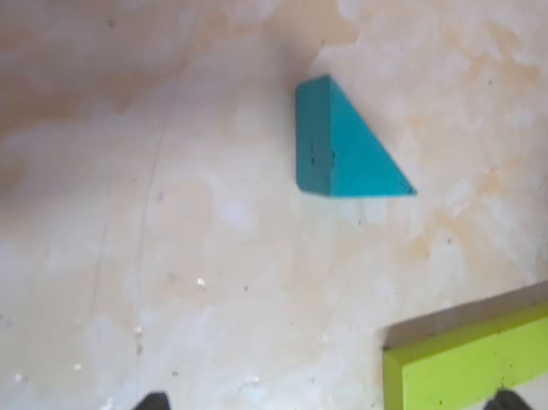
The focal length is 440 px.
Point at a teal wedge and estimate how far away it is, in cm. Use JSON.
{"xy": [339, 148], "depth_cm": 15.5}
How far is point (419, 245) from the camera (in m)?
0.211
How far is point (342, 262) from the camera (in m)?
0.191
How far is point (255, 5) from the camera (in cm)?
16.9
